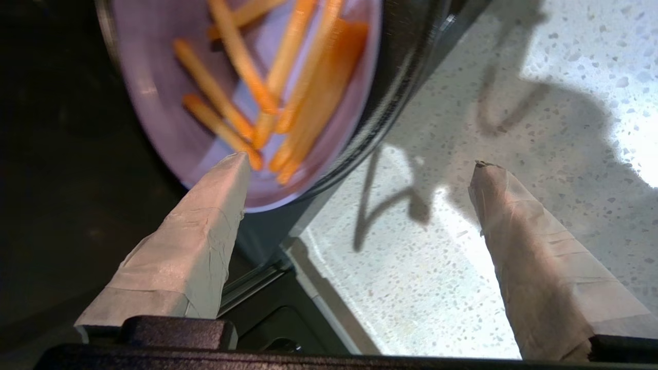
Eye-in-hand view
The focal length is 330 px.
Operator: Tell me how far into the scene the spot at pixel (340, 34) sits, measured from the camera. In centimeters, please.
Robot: 14.2 cm, roughly.
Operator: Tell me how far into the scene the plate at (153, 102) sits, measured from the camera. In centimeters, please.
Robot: 23.2 cm, roughly.
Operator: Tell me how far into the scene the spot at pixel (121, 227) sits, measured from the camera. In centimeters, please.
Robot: 25.7 cm, roughly.
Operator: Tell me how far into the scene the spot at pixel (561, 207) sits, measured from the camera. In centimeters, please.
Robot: 18.8 cm, roughly.
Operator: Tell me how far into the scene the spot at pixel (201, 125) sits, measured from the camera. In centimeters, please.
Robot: 23.3 cm, roughly.
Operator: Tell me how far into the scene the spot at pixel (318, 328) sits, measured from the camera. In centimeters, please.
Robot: 29.2 cm, roughly.
